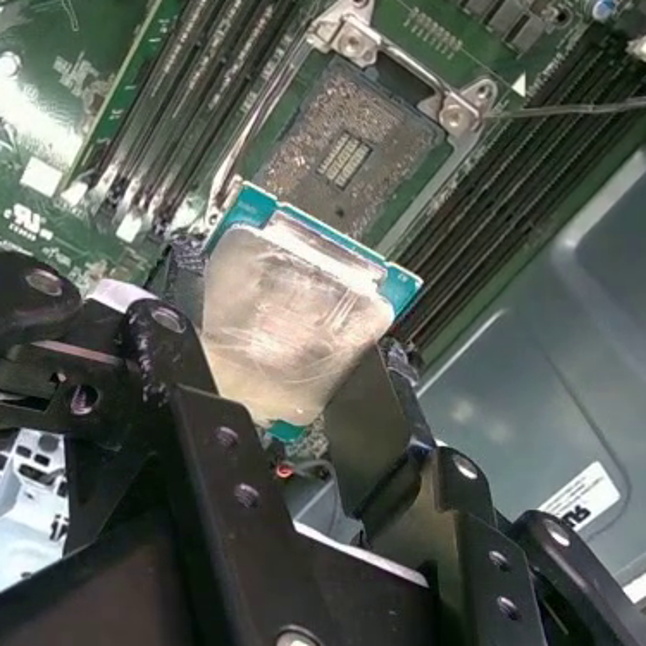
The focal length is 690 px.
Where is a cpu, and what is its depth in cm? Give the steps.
Position in the image: (290, 312)
Edge pixels: (204, 273), (355, 360)
Apparent size = sqrt((355 - 204)**2 + (360 - 273)**2) = 174 px
True size ~ 3.9 cm
Distance = focal length * true size / apparent size = 690 * 3.9 / 174 = 15.5 cm
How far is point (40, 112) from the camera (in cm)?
25.1
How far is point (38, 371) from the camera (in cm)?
10.1
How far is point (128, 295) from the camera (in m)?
0.12
